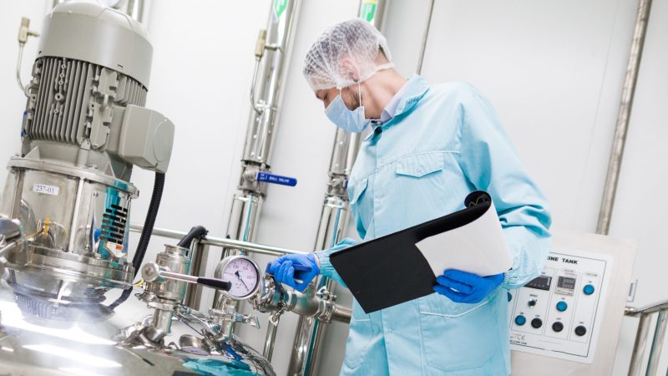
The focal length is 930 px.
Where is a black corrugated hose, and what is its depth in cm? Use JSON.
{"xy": [145, 234], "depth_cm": 239.2}
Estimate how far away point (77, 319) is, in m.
1.960
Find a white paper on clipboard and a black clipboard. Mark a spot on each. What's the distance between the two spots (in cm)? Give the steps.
White paper on clipboard: at (470, 247), depth ≈ 182.8 cm
Black clipboard: at (400, 259), depth ≈ 188.7 cm
Gap across the image ≈ 13.6 cm
Depth gap = 188.7 - 182.8 = 5.9 cm
Straight-line distance = sqrt(gap across the image^2 + depth gap^2) = sqrt(13.6^2 + 5.9^2) = 14.8 cm
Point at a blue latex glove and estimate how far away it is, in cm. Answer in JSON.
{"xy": [466, 286], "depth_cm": 193.0}
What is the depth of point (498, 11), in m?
3.432
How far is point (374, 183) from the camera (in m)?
2.324
